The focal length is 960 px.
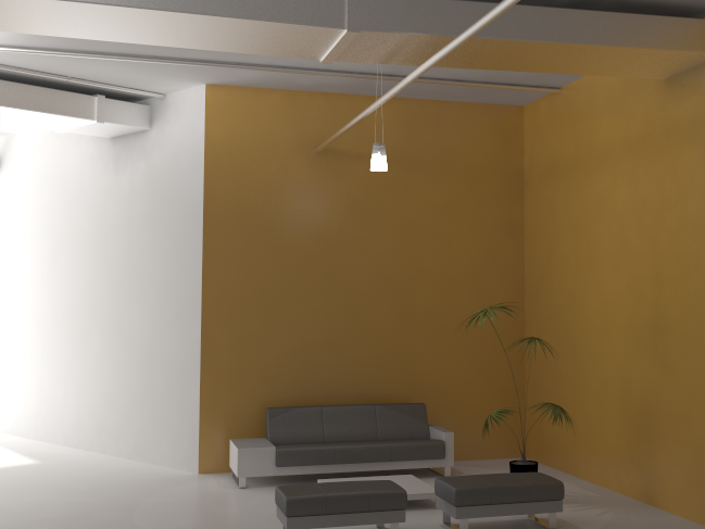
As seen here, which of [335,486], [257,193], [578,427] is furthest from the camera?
[257,193]

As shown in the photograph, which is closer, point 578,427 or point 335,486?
point 335,486

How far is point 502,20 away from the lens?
24.8 feet

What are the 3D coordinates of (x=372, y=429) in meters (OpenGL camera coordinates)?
(0.23, -1.90, -11.20)

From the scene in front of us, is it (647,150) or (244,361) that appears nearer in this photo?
(647,150)

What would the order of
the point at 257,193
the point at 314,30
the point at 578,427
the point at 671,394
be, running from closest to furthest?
the point at 314,30, the point at 671,394, the point at 578,427, the point at 257,193

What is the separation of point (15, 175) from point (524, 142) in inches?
305

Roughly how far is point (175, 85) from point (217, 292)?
2.50 m

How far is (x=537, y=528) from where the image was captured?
328 inches

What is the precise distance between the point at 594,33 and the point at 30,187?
9.56 metres

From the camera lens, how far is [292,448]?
10394mm

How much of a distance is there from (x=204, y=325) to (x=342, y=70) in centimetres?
333

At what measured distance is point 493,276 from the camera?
12118mm

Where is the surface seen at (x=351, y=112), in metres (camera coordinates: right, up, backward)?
(-0.01, 1.86, -11.78)

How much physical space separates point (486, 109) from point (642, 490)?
17.1 feet

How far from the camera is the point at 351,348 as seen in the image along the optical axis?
1167cm

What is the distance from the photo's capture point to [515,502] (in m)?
8.16

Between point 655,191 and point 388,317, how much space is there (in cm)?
388

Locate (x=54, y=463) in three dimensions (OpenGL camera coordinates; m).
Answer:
(-3.59, -2.40, -12.06)

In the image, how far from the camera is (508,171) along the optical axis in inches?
481

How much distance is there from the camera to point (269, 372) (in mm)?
11430

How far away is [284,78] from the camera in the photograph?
11037 millimetres

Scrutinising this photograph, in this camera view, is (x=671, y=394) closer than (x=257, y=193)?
Yes
